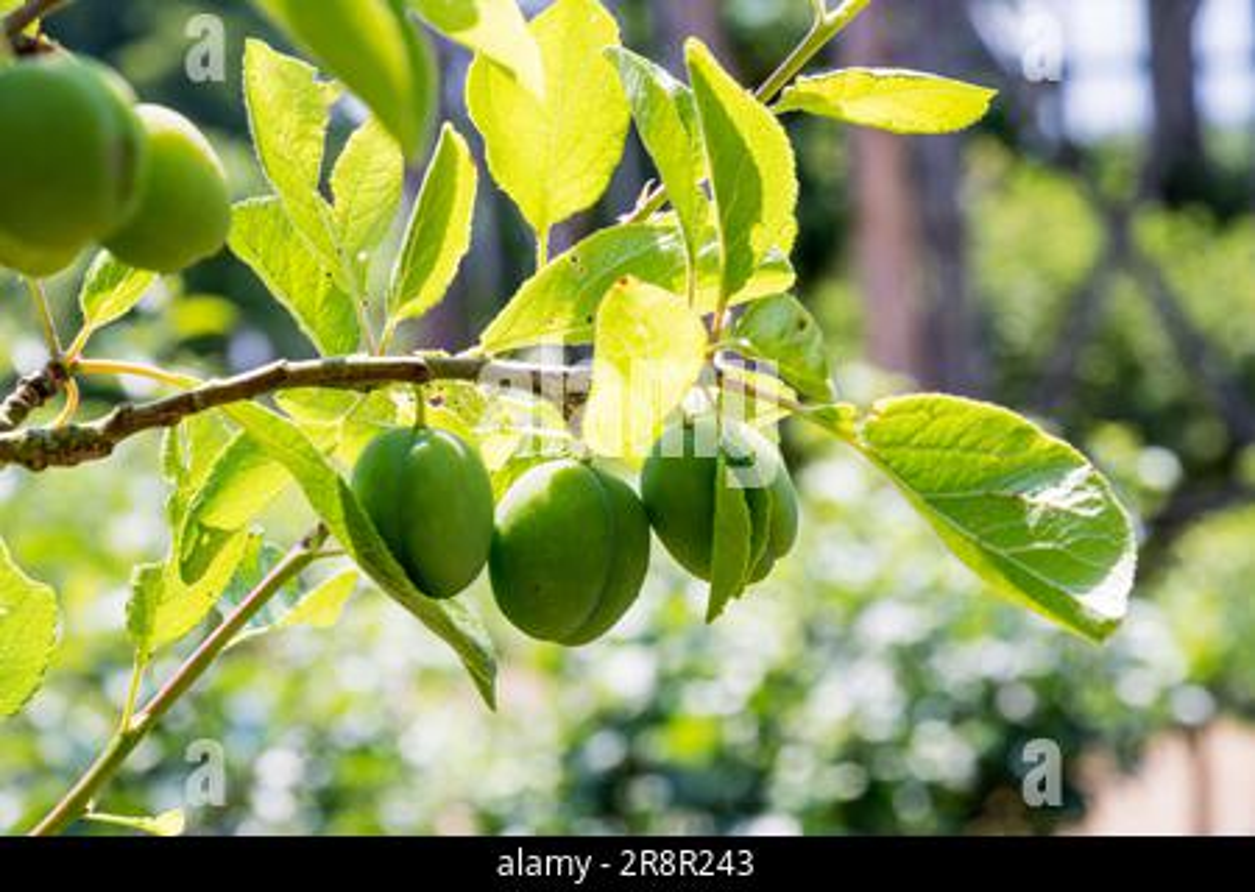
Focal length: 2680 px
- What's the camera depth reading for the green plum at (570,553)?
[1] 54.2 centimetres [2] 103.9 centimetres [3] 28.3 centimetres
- 1
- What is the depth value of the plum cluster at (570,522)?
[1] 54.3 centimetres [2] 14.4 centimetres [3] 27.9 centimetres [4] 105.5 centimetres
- 1
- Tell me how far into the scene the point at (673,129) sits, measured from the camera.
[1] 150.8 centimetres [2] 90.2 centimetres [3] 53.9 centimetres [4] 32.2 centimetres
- 3
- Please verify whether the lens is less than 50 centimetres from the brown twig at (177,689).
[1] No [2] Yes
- 1
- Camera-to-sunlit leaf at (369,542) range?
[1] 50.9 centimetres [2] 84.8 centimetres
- 1
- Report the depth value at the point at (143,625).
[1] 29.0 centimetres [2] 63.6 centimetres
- 2
